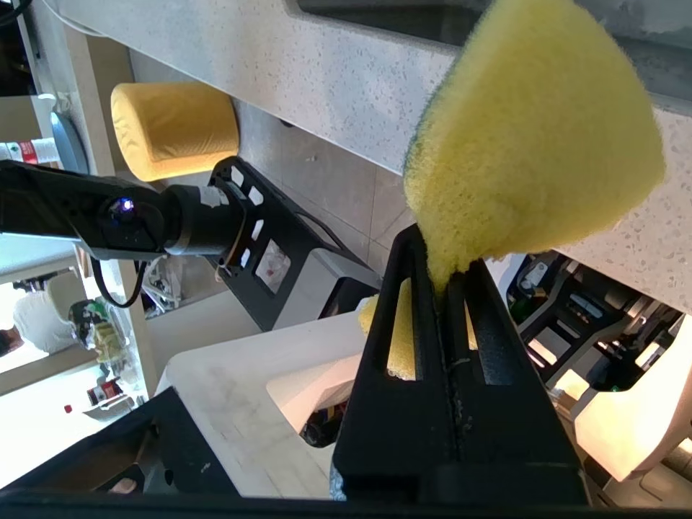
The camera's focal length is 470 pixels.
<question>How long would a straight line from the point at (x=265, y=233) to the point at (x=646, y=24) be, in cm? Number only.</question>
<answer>45.3</answer>
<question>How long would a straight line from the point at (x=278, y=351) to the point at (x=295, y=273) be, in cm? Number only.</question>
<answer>21.3</answer>
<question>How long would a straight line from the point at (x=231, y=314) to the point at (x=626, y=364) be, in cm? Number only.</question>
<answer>153.6</answer>
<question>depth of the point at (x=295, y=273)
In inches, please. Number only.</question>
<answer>21.6</answer>
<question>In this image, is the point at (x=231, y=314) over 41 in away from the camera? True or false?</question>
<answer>true</answer>
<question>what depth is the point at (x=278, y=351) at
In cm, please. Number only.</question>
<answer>34.2</answer>
